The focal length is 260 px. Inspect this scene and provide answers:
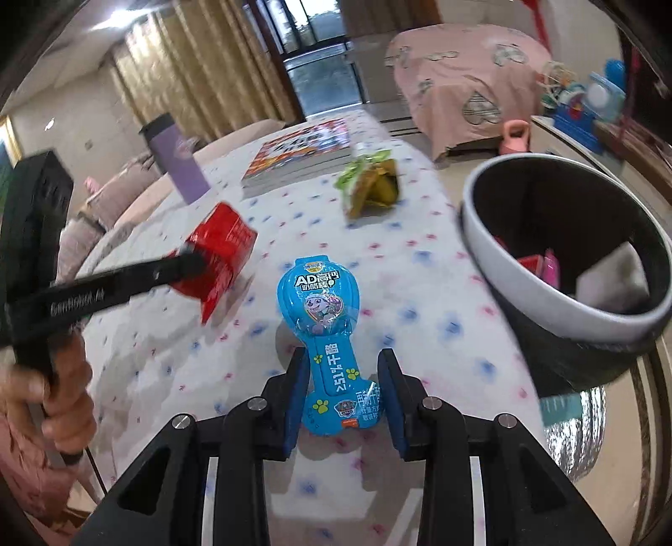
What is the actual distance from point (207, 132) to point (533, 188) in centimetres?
263.3

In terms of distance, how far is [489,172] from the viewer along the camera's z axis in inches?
7.52

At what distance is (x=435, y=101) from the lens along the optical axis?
95.3cm

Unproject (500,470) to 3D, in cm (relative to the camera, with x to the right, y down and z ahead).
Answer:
(4.3, 4.9, 4.7)

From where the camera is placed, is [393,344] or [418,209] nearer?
[393,344]

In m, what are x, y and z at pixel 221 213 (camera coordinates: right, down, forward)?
(-0.085, -0.053, 0.164)

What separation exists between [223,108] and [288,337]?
2.495 meters

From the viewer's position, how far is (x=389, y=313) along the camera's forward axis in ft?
0.521

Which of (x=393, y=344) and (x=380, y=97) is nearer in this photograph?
(x=393, y=344)

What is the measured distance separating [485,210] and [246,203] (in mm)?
297

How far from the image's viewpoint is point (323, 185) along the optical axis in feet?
0.979

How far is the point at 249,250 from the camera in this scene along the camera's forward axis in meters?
0.180

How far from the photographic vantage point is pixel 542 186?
0.645ft

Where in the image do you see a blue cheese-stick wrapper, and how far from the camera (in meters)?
(324,332), 0.118 meters

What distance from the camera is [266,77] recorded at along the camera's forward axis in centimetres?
151.8

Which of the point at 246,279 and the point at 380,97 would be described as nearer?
the point at 246,279

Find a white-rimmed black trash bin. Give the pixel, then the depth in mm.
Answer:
(559, 252), 218 mm

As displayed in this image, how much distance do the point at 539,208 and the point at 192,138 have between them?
8.855 feet

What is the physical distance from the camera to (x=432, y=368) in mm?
128
